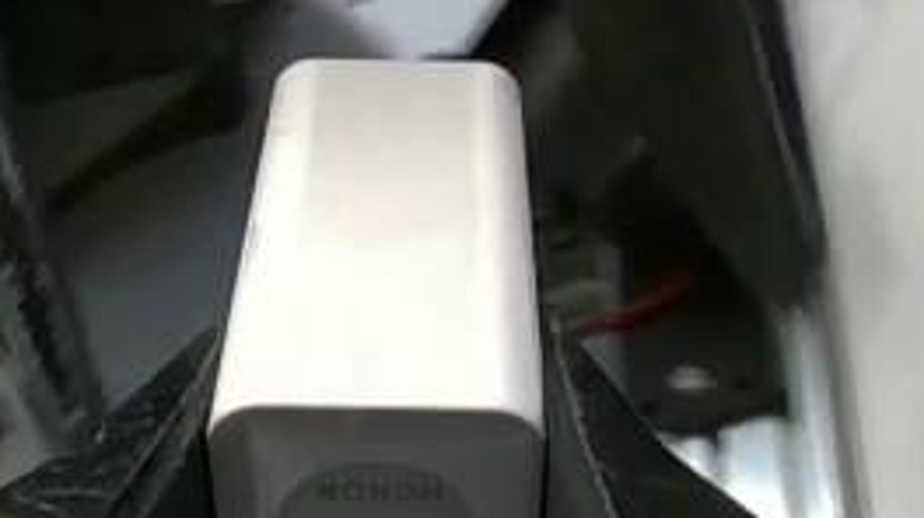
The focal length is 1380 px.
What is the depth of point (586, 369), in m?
0.127
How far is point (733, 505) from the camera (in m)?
0.094
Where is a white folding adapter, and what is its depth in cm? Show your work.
Pixel: (376, 428)
Endpoints: (211, 420), (540, 420)
Span in pixels = 540 - 211 = 329 px
True span ≈ 2.7 cm
Depth = focal length * true span / span in pixels = 1380 * 2.7 / 329 = 11.3 cm
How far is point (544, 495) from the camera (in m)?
0.118
